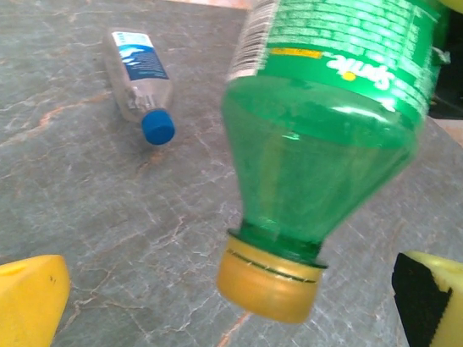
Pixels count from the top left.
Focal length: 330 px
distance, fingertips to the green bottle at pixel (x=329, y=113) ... 2.0 in
